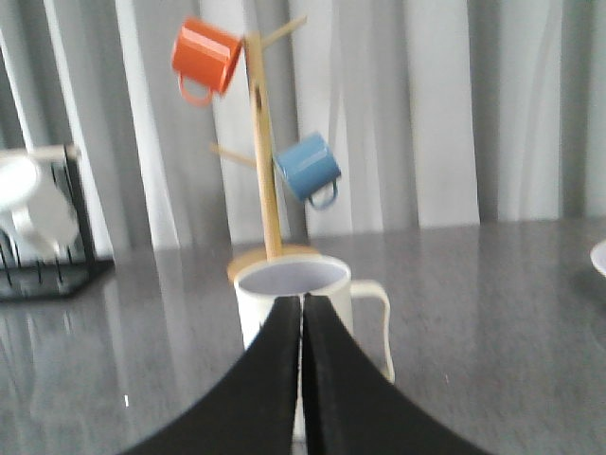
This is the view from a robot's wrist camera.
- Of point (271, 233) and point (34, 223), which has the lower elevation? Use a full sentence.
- Of point (271, 233) and point (34, 223), point (271, 233) is lower.
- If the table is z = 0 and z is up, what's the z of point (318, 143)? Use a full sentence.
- Point (318, 143) is 6.5 inches above the table.
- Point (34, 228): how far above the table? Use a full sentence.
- Point (34, 228) is 4.0 inches above the table.
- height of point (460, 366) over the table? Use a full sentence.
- Relative to the table, the height of point (460, 366) is 0.0 inches.
